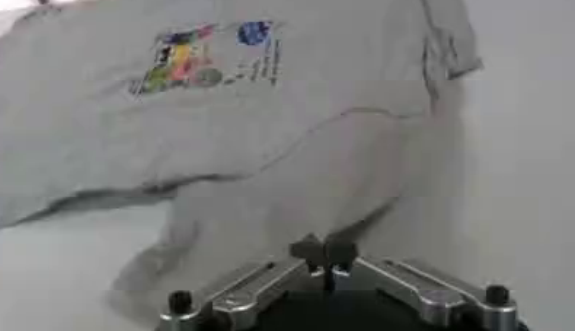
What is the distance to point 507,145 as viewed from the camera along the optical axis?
32.3cm

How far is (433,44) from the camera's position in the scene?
0.43 meters

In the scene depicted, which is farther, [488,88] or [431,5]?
[431,5]

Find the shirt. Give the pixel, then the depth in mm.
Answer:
(204,118), 426 mm

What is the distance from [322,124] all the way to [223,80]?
0.14 meters

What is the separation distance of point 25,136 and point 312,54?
28.7 cm

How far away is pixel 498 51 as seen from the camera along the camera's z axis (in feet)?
1.35

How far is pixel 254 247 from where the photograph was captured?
28.8 cm

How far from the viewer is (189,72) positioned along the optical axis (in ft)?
1.64

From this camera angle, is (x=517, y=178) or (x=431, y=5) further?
(x=431, y=5)

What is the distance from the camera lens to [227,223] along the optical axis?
0.31 metres

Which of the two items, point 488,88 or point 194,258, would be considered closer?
point 194,258

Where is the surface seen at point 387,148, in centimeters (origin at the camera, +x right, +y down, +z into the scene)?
(7.2, -1.3, 34.0)

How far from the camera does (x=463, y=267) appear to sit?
258 mm

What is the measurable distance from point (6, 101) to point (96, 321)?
1.186 ft

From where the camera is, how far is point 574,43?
15.70 inches

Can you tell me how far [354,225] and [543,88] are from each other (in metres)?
0.20

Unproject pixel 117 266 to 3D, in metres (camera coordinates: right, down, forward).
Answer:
(-0.109, 0.064, 0.318)
